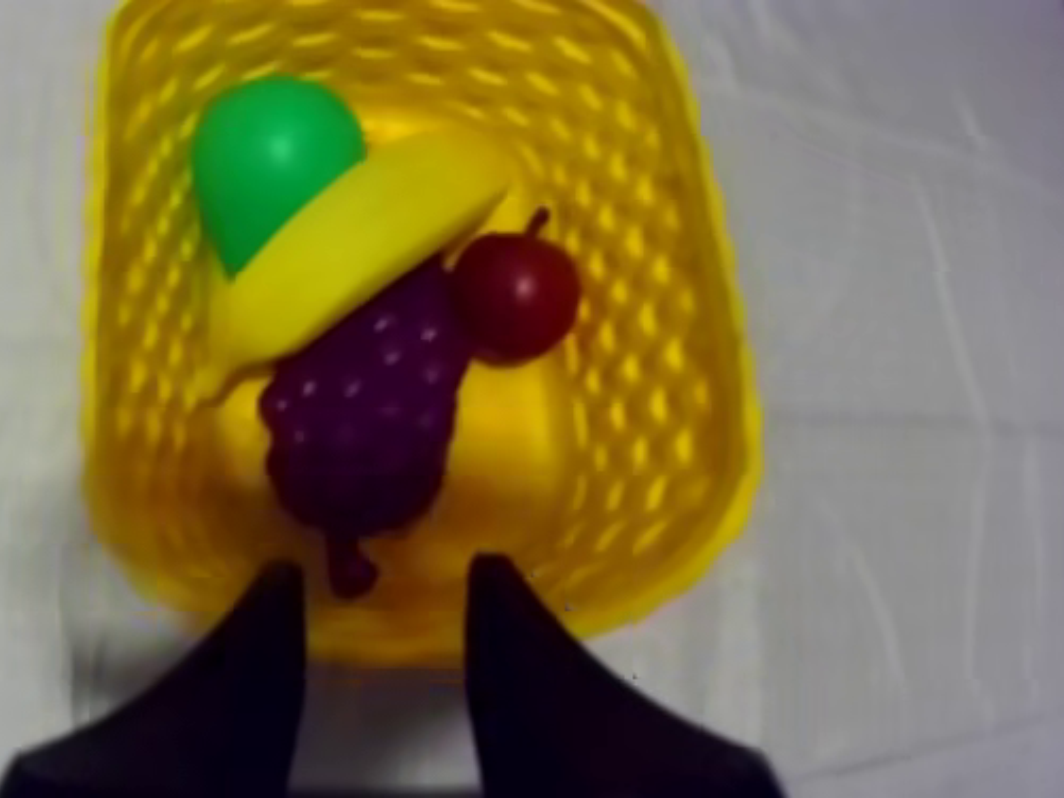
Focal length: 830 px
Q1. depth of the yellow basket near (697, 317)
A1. 244 millimeters

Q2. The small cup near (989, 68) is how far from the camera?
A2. not visible

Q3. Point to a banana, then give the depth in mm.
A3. (362, 238), 243 millimeters

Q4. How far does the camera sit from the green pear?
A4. 250 millimeters

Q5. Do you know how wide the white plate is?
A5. white plate not visible

